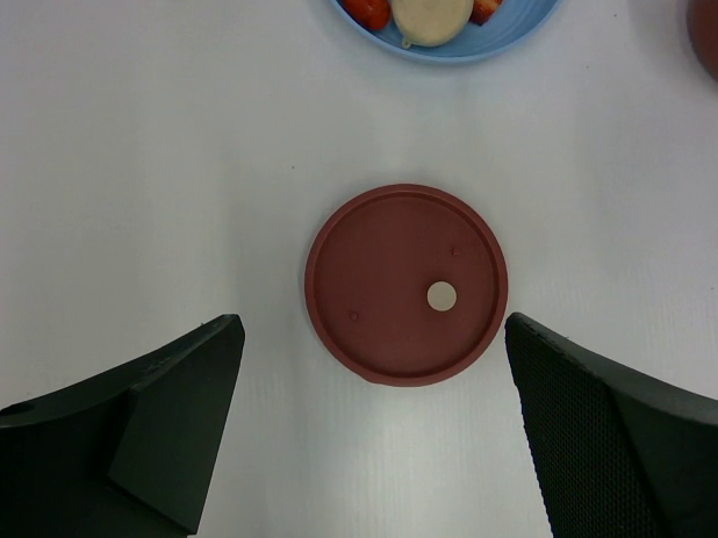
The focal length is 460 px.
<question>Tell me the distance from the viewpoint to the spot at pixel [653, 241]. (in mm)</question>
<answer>338</answer>
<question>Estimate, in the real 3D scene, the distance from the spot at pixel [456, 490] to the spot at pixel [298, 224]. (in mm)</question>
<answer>223</answer>
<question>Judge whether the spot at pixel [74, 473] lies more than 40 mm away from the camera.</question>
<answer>Yes</answer>
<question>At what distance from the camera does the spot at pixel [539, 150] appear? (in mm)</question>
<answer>345</answer>
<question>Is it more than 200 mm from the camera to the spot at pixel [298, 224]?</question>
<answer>Yes</answer>
